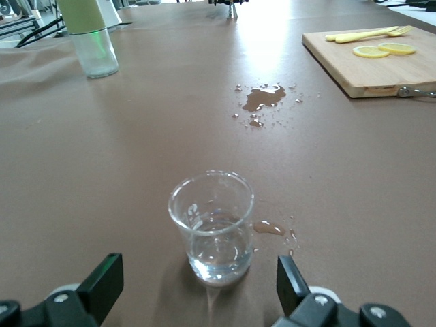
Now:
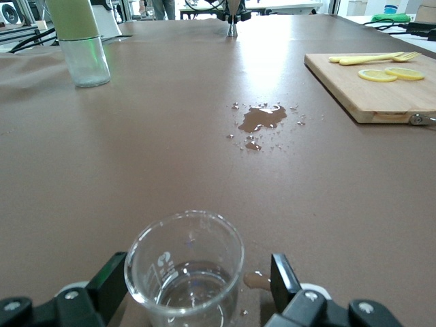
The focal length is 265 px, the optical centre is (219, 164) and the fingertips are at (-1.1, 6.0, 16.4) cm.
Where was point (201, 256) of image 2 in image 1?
[219, 208]
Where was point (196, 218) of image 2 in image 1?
[215, 176]
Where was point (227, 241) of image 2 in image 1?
[241, 192]
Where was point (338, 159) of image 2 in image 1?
[332, 130]
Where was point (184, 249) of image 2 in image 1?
[207, 203]
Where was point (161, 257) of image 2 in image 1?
[190, 207]
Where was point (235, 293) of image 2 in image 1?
[247, 231]
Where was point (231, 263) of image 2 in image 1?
[244, 208]
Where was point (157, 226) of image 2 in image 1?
[186, 183]
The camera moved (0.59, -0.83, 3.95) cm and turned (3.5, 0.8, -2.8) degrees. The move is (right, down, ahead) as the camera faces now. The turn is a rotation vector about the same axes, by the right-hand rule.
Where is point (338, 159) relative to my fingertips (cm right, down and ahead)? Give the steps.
Same point in image 1: (332, 130)
Lens distortion: small
Without the rotation = (332, 130) rotated by (-3.5, -0.8, 2.8) degrees = (328, 152)
Disparity in x = 328 - 338 = -10 px
Pixels from centre = 328 - 219 = 109 px
Depth = (focal length * move right - pixels from centre * move ahead) / disparity = (265 * 0.59 - 109 * 3.95) / (-10) = (156.35 - 430.55) / (-10) = -274.2 / (-10) = 27.4 cm
Right of the camera ~ 12.5 cm
Down from the camera ~ -0.6 cm
From the fingertips = (right, down, depth) - fingertips = (12.5, -0.6, 27.4) - (-1.1, 6.0, 16.4) = (13.6, -6.6, 11.0) cm
Between the fingers? no
